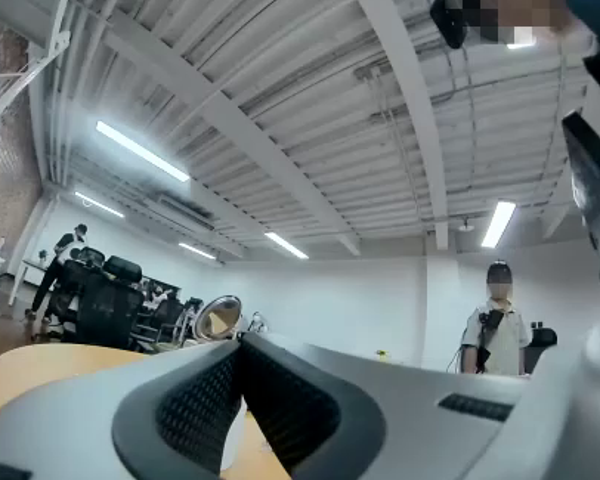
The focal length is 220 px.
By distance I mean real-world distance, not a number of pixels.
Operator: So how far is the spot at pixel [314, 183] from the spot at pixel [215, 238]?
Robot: Roughly 2.57 metres.
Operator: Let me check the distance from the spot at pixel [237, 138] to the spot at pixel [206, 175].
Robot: roughly 1.26 metres
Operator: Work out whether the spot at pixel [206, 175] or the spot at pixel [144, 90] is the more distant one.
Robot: Looks like the spot at pixel [206, 175].
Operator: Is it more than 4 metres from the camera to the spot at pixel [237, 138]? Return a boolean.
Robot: False
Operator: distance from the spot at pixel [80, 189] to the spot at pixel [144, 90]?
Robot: approx 2.86 metres
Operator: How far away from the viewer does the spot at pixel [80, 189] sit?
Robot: Maybe 2.80 metres.
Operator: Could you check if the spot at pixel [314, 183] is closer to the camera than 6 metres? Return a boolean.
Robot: True
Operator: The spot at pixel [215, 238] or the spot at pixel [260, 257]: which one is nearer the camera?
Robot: Pretty sure it's the spot at pixel [215, 238].
